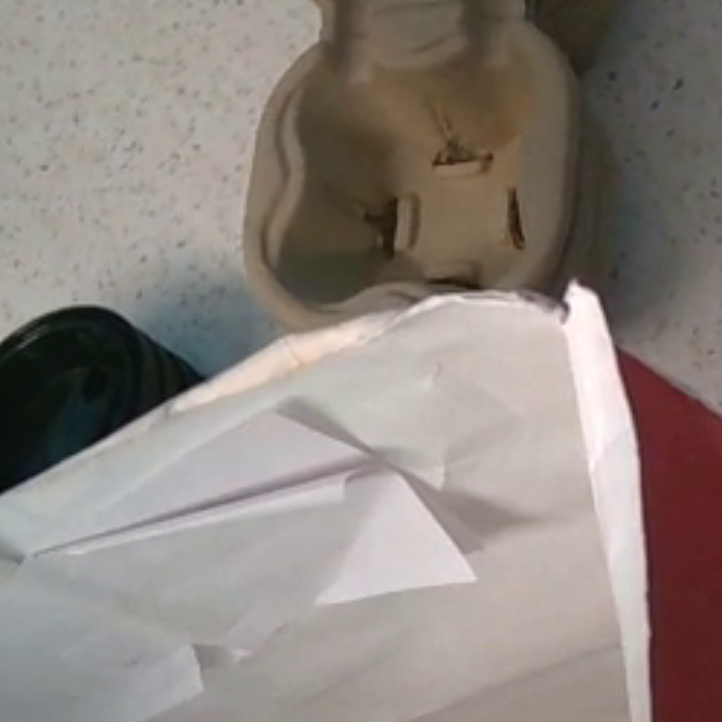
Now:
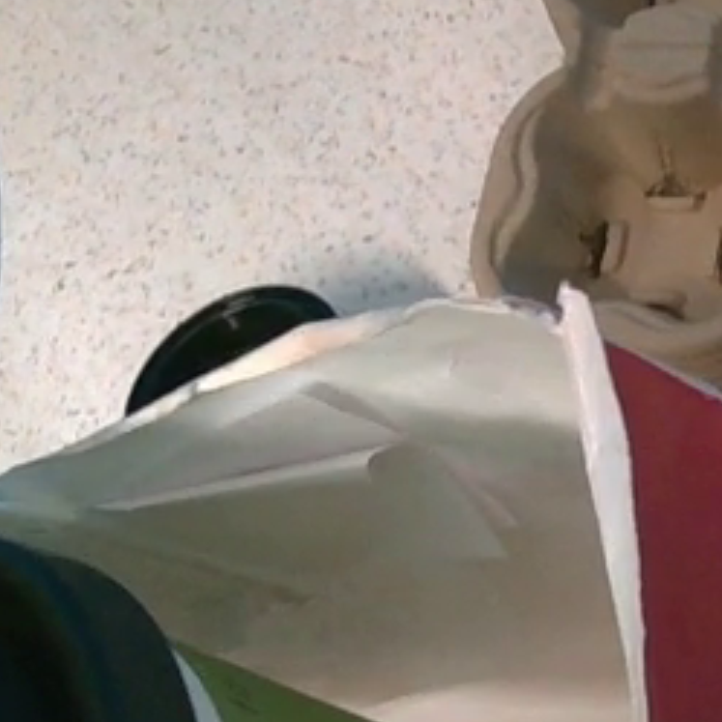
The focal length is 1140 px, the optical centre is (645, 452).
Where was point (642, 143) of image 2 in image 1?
[416, 111]
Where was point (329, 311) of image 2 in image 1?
[132, 328]
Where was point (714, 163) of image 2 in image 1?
[492, 122]
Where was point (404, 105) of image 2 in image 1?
[202, 99]
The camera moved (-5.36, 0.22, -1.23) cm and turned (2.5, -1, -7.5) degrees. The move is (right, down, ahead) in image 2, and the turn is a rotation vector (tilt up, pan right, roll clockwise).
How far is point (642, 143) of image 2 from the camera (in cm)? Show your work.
Match in image 1: (416, 111)
Lens distortion: small
Corrected for the turn = (416, 111) rotated by (-2.5, 1, 7.5) degrees = (482, 140)
Parallax in x = 482 - 642 = -160 px
Pixels from centre = 482 - 645 = -163 px
Depth = (focal length * move right - pixels from centre * move ahead) / parallax = (1140 * (-5.36) - (-163) * (-1.23)) / (-160) = (-6110.4 - 200.49) / (-160) = -6310.89 / (-160) = 39.4 cm
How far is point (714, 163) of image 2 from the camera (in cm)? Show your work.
Match in image 1: (492, 122)
Lens distortion: small
Corrected for the turn = (492, 122) rotated by (-2.5, 1, 7.5) degrees = (554, 160)
Parallax in x = 554 - 714 = -160 px
Pixels from centre = 554 - 645 = -91 px
Depth = (focal length * move right - pixels from centre * move ahead) / parallax = (1140 * (-5.36) - (-91) * (-1.23)) / (-160) = (-6110.4 - 111.93) / (-160) = -6222.33 / (-160) = 38.9 cm
